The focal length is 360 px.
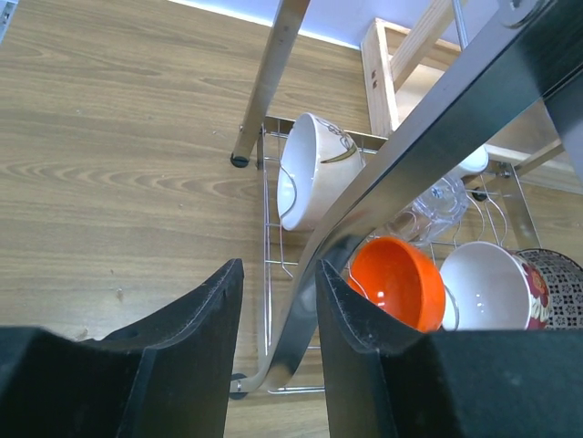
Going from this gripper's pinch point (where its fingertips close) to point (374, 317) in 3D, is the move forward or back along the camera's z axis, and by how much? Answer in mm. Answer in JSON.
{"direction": "back", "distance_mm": 63}

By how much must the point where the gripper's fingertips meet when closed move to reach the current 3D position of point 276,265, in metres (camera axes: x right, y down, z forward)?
(-0.014, 0.029, 0.260)

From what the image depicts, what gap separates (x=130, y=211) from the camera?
1.256 feet

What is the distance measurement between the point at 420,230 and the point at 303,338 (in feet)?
0.657

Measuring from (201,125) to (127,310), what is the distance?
24.2 centimetres

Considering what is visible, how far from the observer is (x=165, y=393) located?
6.1 cm

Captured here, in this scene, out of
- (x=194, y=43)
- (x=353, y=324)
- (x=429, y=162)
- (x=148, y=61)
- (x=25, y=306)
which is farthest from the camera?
(x=194, y=43)

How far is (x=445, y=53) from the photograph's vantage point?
0.630m

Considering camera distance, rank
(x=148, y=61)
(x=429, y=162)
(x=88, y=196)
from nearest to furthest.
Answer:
(x=429, y=162), (x=88, y=196), (x=148, y=61)

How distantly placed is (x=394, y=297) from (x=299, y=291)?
0.202 metres

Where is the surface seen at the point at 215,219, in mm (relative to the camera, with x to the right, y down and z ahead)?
(-90, -5, 409)

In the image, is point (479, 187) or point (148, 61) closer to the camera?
point (148, 61)

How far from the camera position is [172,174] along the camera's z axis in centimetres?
41.5

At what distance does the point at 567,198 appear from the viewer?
63.4 cm

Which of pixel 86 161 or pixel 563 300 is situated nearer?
pixel 563 300

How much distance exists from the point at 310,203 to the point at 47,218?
0.264m

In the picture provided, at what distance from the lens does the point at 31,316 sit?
0.317 m

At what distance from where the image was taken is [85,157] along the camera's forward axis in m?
0.391

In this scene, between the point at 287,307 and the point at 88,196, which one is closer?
the point at 287,307

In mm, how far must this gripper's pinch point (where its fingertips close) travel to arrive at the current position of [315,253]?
19

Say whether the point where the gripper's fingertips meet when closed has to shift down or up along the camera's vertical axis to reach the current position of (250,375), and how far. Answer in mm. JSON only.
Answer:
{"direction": "down", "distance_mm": 132}

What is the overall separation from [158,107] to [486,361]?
1.585ft

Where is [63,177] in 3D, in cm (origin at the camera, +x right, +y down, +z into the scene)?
(-24.5, -4.9, 37.5)

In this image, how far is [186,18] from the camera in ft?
1.723

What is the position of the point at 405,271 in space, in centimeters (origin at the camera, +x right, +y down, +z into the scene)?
(10.5, 4.5, 33.3)

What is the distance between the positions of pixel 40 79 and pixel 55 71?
2.0 centimetres

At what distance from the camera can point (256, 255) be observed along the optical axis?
0.407 metres
